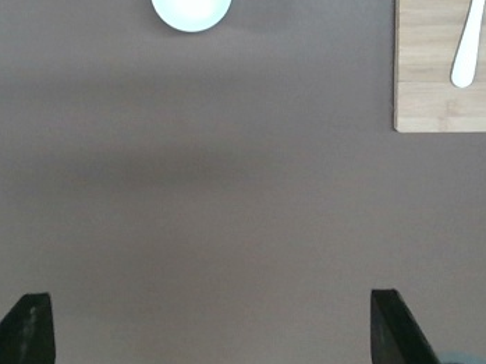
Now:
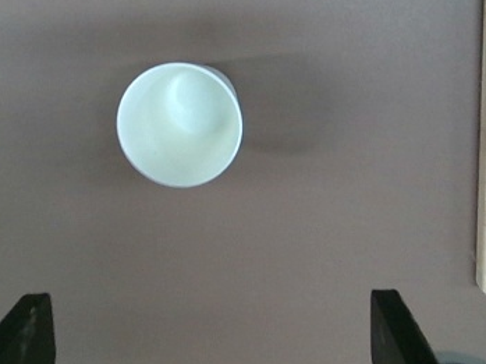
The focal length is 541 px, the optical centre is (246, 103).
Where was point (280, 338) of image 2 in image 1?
[255, 168]
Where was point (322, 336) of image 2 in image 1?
[285, 167]
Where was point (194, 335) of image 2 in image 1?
[192, 166]
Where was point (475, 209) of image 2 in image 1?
[392, 73]
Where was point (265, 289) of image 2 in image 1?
[245, 131]
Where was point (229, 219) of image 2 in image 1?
[220, 78]
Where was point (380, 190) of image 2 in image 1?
[327, 58]
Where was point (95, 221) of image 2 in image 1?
[124, 79]
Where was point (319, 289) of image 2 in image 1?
[283, 131]
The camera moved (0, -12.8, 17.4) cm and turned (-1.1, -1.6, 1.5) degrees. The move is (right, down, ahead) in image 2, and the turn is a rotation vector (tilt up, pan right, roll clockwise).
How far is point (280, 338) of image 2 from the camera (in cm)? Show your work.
Match in image 1: (255, 168)
Lens distortion: small
With the camera's turn undone = (255, 168) rotated by (1.1, 1.6, -1.5) degrees = (272, 157)
Shift in y = 157 − 338 = -181 px
Pixels from centre = 157 − 103 = 54 px
Depth = (focal length × move down − pixels from centre × move ahead) / shift = (541 × (-12.8) − 54 × 17.4) / (-181) = (-6924.8 − 939.6) / (-181) = -7864.4 / (-181) = 43.4 cm
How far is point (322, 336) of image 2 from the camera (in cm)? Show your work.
Match in image 1: (285, 167)
Lens distortion: small
With the camera's turn undone = (285, 167) rotated by (1.1, 1.6, -1.5) degrees = (302, 155)
Shift in y = 155 − 336 = -181 px
Pixels from centre = 155 − 103 = 52 px
Depth = (focal length × move down − pixels from centre × move ahead) / shift = (541 × (-12.8) − 52 × 17.4) / (-181) = (-6924.8 − 904.8) / (-181) = -7829.6 / (-181) = 43.3 cm
